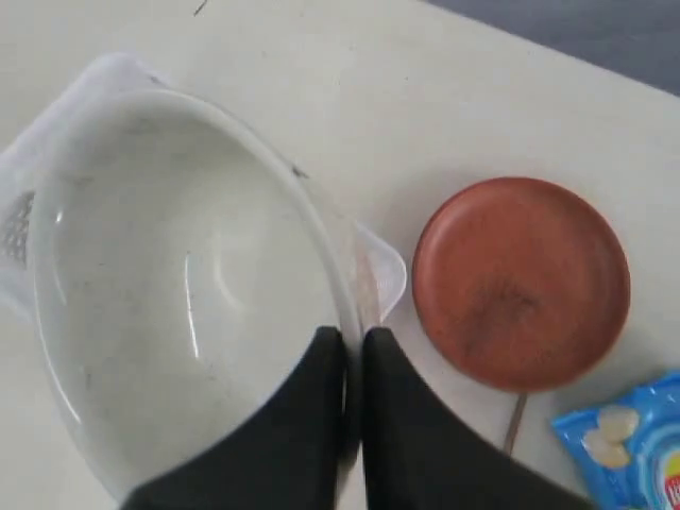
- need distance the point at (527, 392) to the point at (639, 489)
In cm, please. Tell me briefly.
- From the point at (527, 392) to the point at (639, 489) it is 8.2 cm.
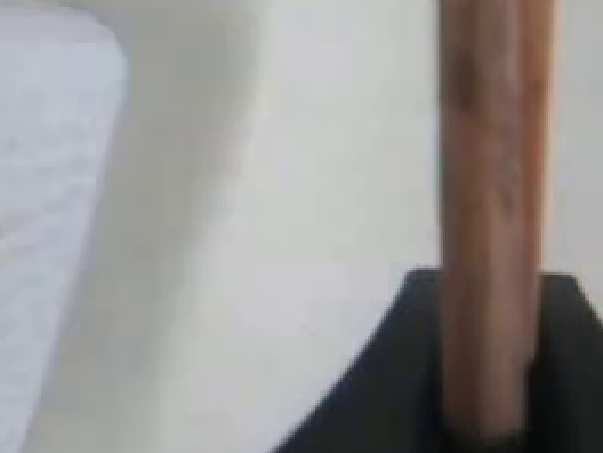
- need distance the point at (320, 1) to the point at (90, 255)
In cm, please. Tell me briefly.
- From the point at (320, 1) to the point at (90, 255) it is 8.5 cm.
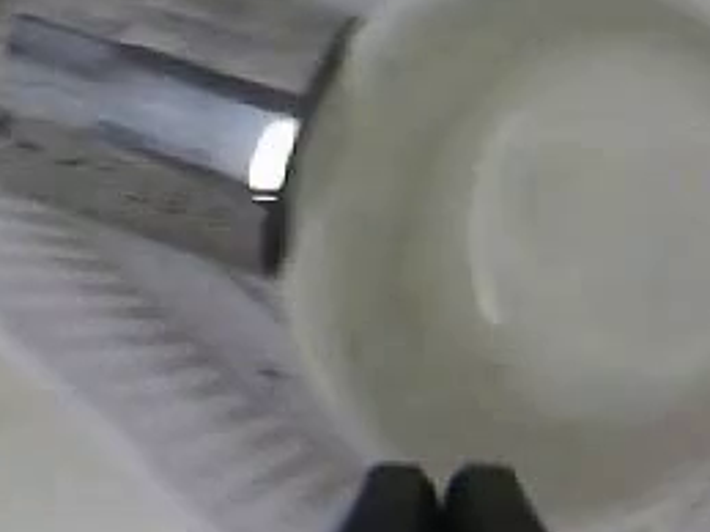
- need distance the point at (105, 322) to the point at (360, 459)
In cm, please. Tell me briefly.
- From the point at (105, 322) to the point at (360, 459) it is 7.4 cm.
